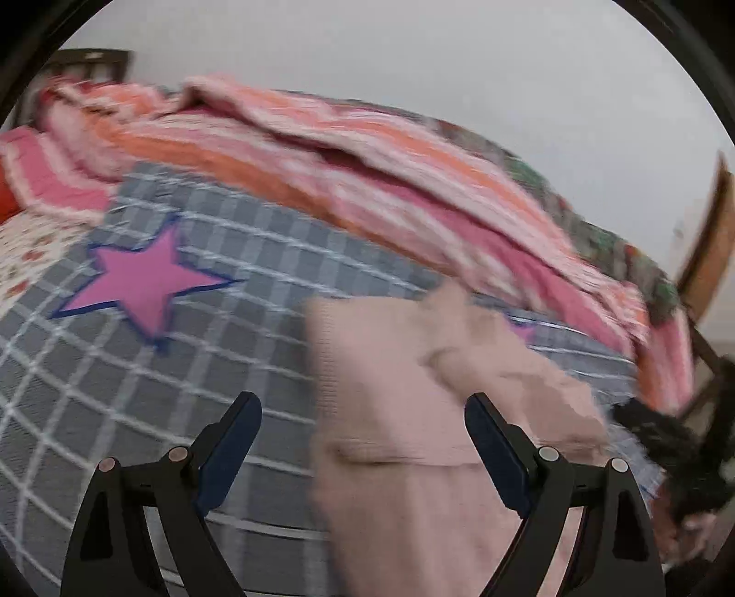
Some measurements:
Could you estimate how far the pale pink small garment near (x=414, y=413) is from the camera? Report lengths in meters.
~0.208 meters

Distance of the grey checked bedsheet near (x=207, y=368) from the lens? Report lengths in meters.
~0.176 meters

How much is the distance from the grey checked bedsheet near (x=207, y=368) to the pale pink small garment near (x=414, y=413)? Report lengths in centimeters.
~15.7 centimeters

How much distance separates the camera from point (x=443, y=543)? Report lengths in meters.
~0.129 meters

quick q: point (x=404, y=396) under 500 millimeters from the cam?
Yes

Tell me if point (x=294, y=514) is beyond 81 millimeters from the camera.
Yes

